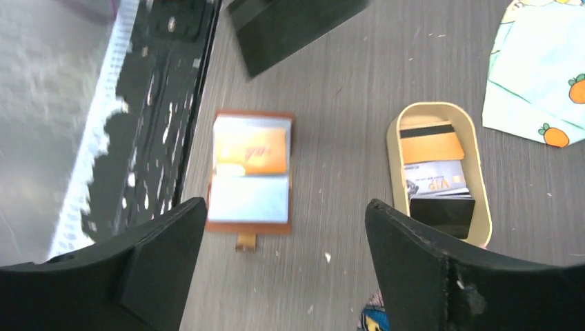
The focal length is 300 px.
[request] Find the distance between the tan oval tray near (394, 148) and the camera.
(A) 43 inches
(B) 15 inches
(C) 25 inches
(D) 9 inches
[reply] (B) 15 inches
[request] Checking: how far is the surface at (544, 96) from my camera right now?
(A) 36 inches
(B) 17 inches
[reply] (B) 17 inches
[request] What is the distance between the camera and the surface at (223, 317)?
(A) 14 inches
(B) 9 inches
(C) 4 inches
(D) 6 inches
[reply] (A) 14 inches
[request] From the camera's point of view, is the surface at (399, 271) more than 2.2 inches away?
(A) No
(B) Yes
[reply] (B) Yes
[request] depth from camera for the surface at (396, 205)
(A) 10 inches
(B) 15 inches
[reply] (B) 15 inches
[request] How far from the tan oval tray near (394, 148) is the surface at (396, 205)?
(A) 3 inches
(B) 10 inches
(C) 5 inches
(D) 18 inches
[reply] (A) 3 inches
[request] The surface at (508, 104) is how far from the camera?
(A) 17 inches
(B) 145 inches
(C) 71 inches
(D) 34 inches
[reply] (A) 17 inches
